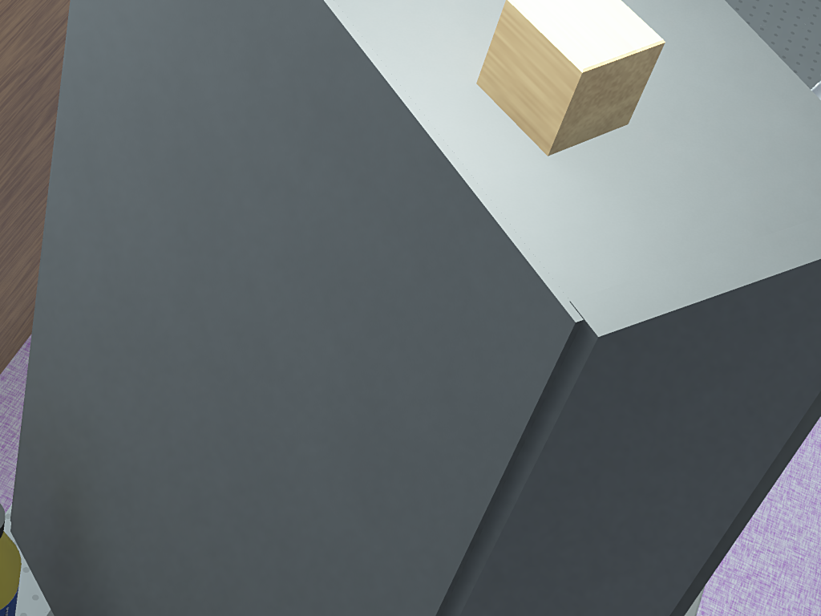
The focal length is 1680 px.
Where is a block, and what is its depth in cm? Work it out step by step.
Position in the image: (568, 68)
Endpoints: (492, 36), (637, 102)
Apparent span = sqrt((637 - 492)**2 + (102 - 36)**2) = 159 px
True span ~ 6.1 cm
Distance = focal length * true span / apparent span = 1680 * 6.1 / 159 = 64.5 cm
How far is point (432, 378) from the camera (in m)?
0.66
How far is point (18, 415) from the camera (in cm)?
217.0
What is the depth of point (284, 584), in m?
0.83
